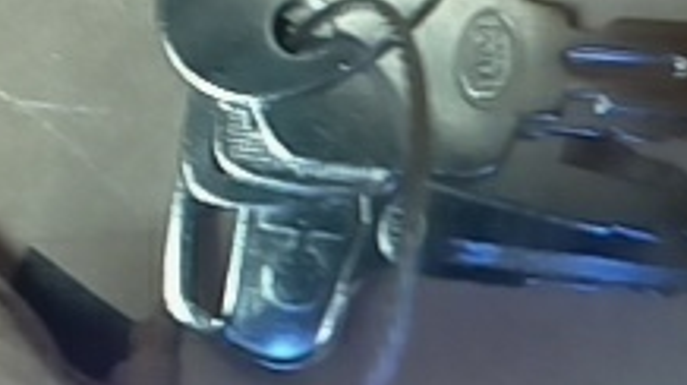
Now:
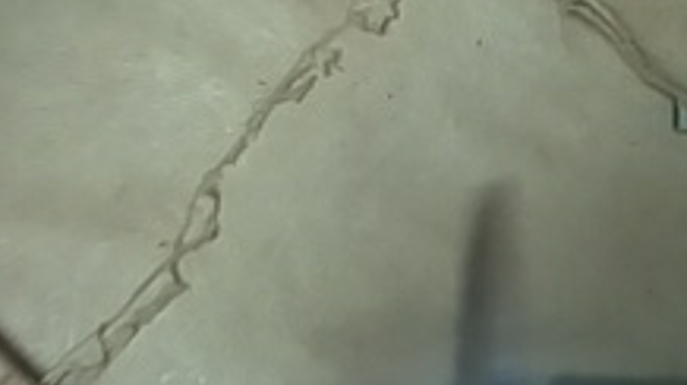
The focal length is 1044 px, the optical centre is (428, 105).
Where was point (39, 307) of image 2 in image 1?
out of view
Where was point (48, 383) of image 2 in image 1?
out of view
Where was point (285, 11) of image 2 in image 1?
out of view
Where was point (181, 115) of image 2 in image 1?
out of view
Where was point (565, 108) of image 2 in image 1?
out of view
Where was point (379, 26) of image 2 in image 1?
out of view
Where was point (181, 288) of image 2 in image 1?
out of view
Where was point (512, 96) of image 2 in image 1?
out of view
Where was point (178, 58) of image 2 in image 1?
out of view
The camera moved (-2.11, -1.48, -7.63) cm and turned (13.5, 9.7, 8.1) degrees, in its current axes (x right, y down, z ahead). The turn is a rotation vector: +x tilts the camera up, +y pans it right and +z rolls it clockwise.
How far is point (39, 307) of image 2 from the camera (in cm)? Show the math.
Match in image 1: out of view, so can't triangulate
Depth by eye: about 17.0 cm
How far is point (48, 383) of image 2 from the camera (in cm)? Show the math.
Match in image 1: out of view, so can't triangulate
Depth by eye: about 16.7 cm
